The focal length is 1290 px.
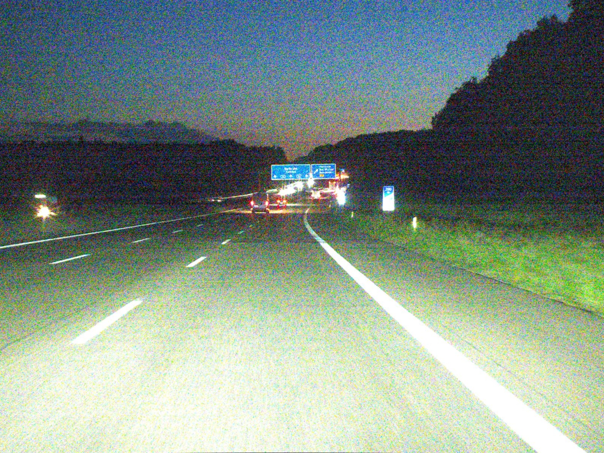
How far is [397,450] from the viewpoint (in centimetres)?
832

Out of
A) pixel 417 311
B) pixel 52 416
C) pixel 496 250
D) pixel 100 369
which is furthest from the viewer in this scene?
pixel 496 250

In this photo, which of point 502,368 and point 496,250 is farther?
point 496,250

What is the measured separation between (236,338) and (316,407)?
212 inches

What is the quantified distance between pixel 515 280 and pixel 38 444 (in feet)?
65.1

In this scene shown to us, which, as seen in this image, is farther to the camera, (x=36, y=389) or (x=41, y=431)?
(x=36, y=389)

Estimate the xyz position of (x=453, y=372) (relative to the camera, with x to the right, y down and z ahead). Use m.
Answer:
(1.44, 1.38, 12.34)

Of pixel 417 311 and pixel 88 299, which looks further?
pixel 88 299

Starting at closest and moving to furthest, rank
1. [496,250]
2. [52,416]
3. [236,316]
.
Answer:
1. [52,416]
2. [236,316]
3. [496,250]

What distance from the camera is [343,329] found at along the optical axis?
54.1ft

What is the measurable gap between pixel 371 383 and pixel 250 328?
5168 millimetres

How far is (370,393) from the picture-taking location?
35.6ft

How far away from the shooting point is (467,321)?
17.9m

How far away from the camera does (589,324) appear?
1766 cm

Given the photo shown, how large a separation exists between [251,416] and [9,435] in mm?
1842

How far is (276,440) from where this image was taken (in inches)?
337

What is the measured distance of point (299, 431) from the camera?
8899 millimetres

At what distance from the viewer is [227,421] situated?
370 inches

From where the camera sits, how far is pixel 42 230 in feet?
179

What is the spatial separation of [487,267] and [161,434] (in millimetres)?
24483

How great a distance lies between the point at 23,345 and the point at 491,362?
16.6 feet

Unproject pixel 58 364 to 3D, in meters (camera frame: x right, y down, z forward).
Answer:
(-2.35, 1.32, 12.44)

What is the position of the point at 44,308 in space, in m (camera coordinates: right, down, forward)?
(-3.84, 1.21, 19.21)
